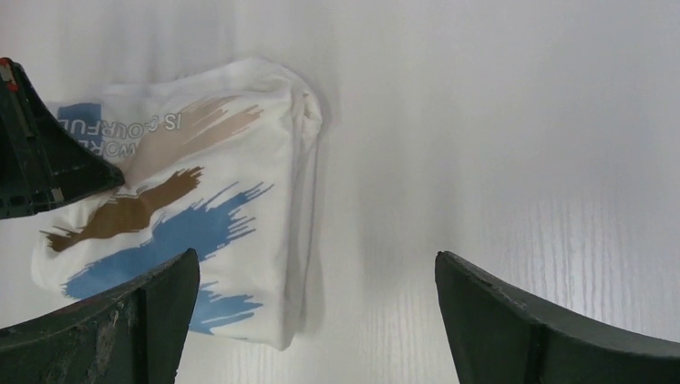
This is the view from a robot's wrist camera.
Question: Distance from camera: which is greater, the spot at pixel 292,125 or the spot at pixel 672,137?
Answer: The spot at pixel 292,125

Question: Checking: how far is the spot at pixel 8,293 from my camera right now?
Answer: About 0.390 m

Question: Which is more close to camera, the spot at pixel 533,366 or the spot at pixel 190,49?
Answer: The spot at pixel 533,366

Question: How much distance lies between the spot at pixel 8,293 and the spot at pixel 533,366, point to point?
Answer: About 0.498 m

Question: The spot at pixel 202,151 is how far from the camera?
Answer: About 0.301 m

